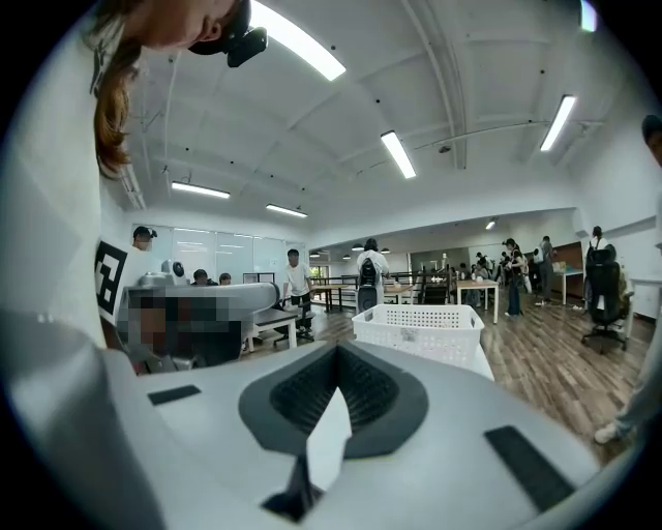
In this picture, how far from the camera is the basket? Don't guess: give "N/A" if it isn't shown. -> 1.1 ft
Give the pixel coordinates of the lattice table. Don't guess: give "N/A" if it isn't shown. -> N/A
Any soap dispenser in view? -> No
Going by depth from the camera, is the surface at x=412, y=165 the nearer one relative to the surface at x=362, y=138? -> Yes
